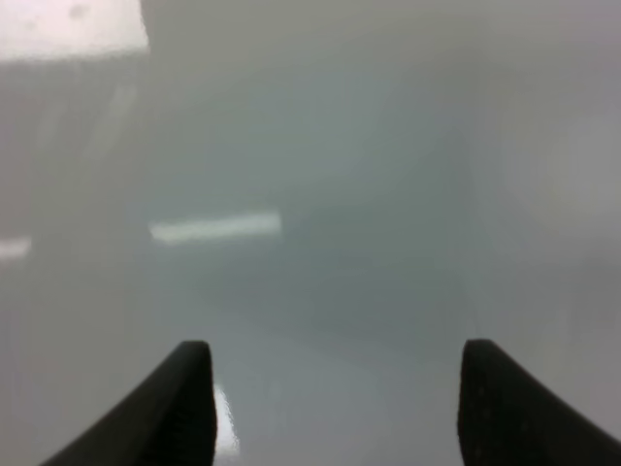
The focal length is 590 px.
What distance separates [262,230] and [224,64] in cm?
7.7

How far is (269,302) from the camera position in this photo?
286mm

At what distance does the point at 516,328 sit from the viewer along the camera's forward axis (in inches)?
12.52

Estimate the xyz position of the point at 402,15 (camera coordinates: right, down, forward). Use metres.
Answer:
(0.041, -0.101, 0.275)

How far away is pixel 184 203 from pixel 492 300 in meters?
0.165

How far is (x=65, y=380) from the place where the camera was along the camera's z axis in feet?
0.872

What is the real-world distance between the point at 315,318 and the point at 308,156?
0.079 m

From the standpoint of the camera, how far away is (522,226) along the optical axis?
309 millimetres

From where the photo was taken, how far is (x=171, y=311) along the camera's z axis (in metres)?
0.279

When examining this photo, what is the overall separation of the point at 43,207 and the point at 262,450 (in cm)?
15.3

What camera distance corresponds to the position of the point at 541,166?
1.004 ft

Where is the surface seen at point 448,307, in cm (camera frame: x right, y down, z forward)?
(7.0, 3.8, 30.3)

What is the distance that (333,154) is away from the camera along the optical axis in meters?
0.278

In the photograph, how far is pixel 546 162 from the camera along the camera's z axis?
1.005 ft

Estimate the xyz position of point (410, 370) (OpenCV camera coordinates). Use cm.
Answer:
(5.1, 7.0, 30.6)

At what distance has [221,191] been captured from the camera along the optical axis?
27.3cm

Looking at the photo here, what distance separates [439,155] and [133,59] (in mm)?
147

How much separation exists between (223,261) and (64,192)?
0.075 metres
